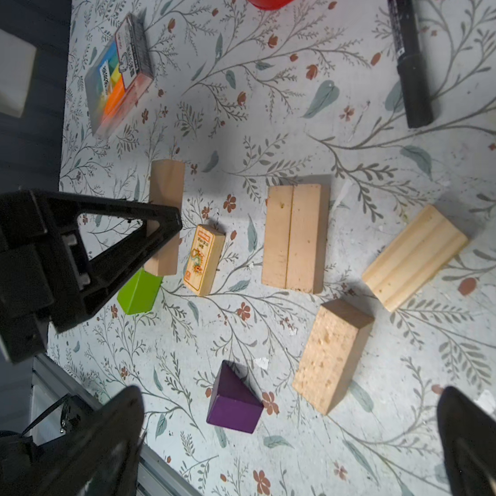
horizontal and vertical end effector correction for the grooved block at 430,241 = right by 3.2 inches and up by 0.3 inches
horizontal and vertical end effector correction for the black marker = right by 2.8 inches and up by 4.8 inches
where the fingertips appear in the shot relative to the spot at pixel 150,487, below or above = above
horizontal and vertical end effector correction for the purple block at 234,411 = left by 1.8 inches and down by 5.8 inches
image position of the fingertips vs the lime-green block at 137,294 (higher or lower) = lower
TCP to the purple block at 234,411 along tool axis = 3.8 inches
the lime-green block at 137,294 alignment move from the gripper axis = left by 6.6 inches and down by 4.5 inches
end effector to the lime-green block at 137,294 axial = 8.0 inches
